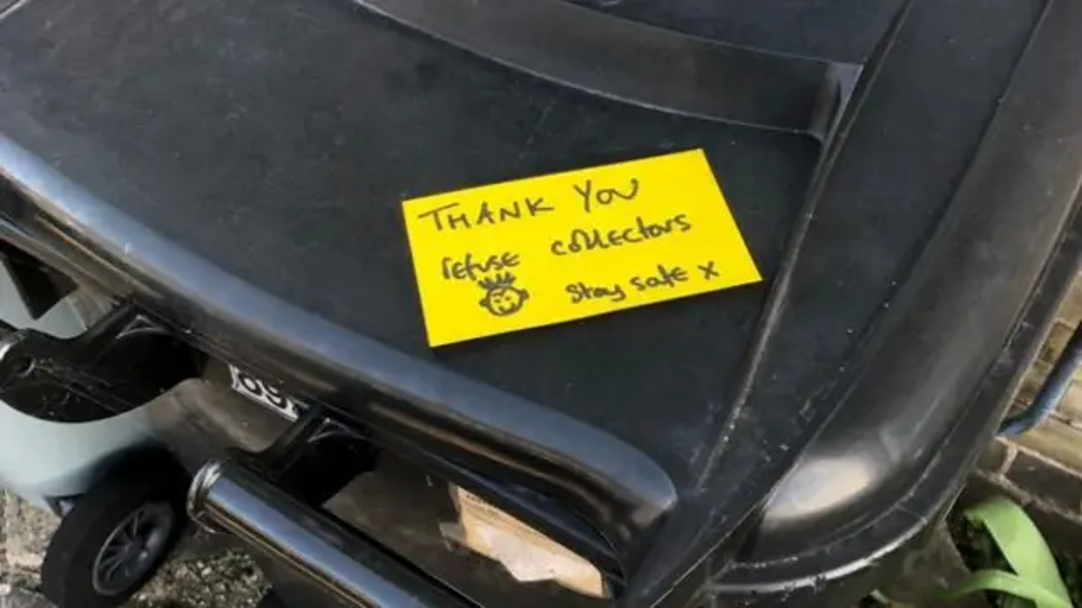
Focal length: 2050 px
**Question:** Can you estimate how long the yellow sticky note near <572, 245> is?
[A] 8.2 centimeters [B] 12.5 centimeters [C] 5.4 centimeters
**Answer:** B

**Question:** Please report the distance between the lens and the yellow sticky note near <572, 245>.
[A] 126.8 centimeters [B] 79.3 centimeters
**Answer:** B

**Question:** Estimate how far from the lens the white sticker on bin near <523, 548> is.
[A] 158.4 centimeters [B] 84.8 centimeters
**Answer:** B

